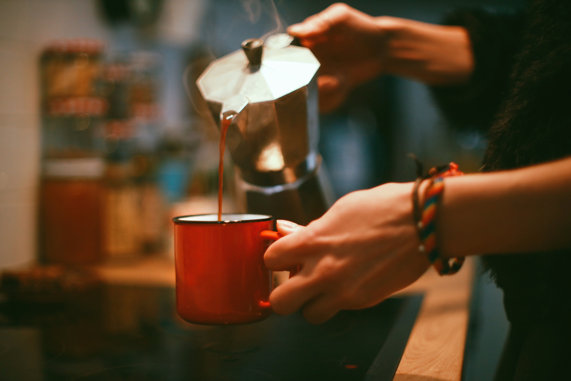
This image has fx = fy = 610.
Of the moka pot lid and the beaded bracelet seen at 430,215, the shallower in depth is the beaded bracelet.
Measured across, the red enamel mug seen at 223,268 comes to eight centimetres.
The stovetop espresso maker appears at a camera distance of forty-nine centimetres.
